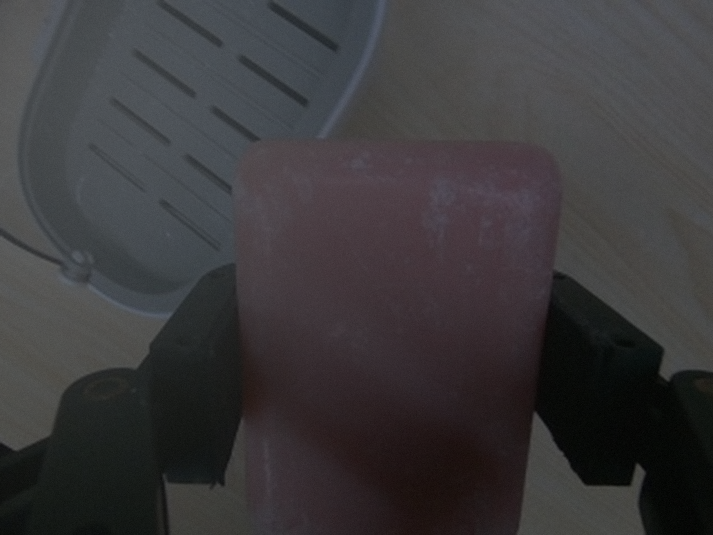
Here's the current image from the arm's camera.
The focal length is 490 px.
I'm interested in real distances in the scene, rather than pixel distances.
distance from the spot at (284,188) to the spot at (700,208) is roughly 18cm
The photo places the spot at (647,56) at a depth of 17cm.
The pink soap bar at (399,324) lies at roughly 7cm from the camera.
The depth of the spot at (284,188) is 6cm.
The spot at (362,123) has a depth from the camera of 17cm.
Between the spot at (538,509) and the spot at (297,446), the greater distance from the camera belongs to the spot at (538,509).
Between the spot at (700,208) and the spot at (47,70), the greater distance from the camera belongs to the spot at (700,208).
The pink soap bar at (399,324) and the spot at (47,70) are 14cm apart.
